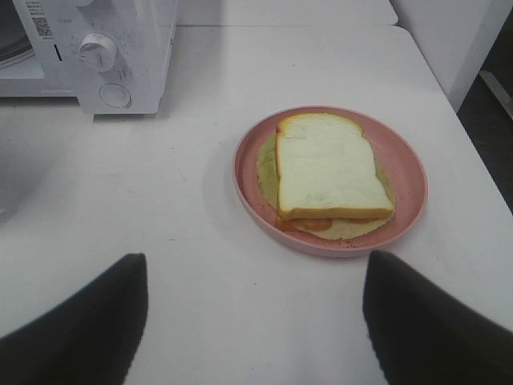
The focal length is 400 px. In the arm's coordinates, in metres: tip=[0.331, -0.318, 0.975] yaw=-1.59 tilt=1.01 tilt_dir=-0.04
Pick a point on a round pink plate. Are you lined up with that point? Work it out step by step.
Round pink plate: pixel (405, 172)
Going straight down, the gripper lands: below the image
Gap right in the image ≈ 0.183 m
Gap up in the image ≈ 0.229 m
Image right, in the arm's axes = (cos(yaw), sin(yaw)) = (cos(-1.59), sin(-1.59)) = (-0.019, -1.000)
Image up, in the arm's axes = (-sin(yaw), cos(yaw)) = (1.000, -0.019)
Move = gap right × image right + gap up × image up = 0.183 × (-0.019, -1.000) + 0.229 × (1.000, -0.019) = (0.226, -0.187) m
New position = tip + move = (0.331, -0.318) + (0.226, -0.187) = (0.557, -0.505) m
Distance to move = √(0.226² + (-0.187)²) = 0.293 m
Lined up (within 0.02 m)? 0.293 ≥ 0.02, so no
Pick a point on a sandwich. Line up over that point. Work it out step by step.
Sandwich: pixel (325, 164)
Going straight down, the gripper lands: below the image
Gap right in the image ≈ 0.083 m
Gap up in the image ≈ 0.210 m
Image right, in the arm's axes = (cos(yaw), sin(yaw)) = (cos(-1.59), sin(-1.59)) = (-0.019, -1.000)
Image up, in the arm's axes = (-sin(yaw), cos(yaw)) = (1.000, -0.019)
Move = gap right × image right + gap up × image up = 0.083 × (-0.019, -1.000) + 0.210 × (1.000, -0.019) = (0.208, -0.087) m
New position = tip + move = (0.331, -0.318) + (0.208, -0.087) = (0.539, -0.405) m
Distance to move = √(0.208² + (-0.087)²) = 0.225 m
Lined up already (within 0.02 m)? 0.225 ≥ 0.02, so no
